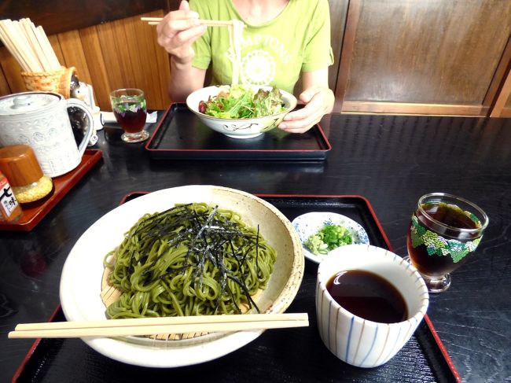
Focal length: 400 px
Query: The point at [238, 303] — depth?
Result: I'd estimate 357 millimeters.
Query: The wooden chopstick bundle @ [157, 325] — depth?
Result: I'd estimate 305 millimeters.
Query: The blue striped ceramic cup @ [360, 329] — depth?
Result: I'd estimate 295 millimeters.
